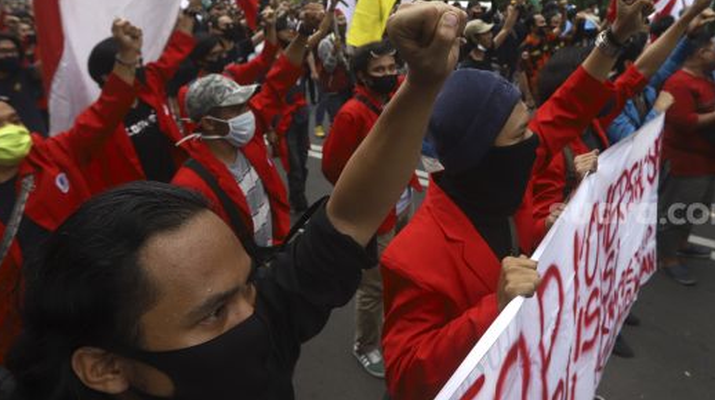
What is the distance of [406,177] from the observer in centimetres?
124

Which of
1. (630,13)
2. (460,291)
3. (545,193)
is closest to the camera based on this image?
(460,291)

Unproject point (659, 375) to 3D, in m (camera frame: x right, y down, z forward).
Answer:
(1.63, 0.95, 3.34)

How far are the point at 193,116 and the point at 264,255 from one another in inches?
64.0

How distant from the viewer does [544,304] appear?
4.89 ft

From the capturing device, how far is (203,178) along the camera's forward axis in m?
2.58

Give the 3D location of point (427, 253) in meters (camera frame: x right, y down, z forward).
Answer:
(0.19, 0.15, 1.66)

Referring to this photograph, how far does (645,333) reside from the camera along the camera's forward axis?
3.74 m

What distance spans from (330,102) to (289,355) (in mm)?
5889

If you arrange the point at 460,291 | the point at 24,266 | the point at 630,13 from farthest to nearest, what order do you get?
the point at 630,13 > the point at 460,291 > the point at 24,266

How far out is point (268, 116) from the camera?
3.69 m

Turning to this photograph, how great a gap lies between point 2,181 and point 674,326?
3.79 m

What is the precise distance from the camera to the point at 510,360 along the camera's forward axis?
1279mm

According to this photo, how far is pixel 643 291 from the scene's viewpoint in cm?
423

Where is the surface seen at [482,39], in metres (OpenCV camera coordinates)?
(1.40, -1.81, 6.92)

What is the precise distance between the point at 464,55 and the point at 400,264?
244 inches

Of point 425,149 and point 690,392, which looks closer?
point 425,149

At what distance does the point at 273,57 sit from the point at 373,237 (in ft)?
11.3

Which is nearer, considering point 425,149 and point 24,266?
point 24,266

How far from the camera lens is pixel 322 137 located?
9.06m

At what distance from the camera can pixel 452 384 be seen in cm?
109

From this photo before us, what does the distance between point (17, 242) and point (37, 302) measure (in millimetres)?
1625

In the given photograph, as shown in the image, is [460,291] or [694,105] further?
[694,105]
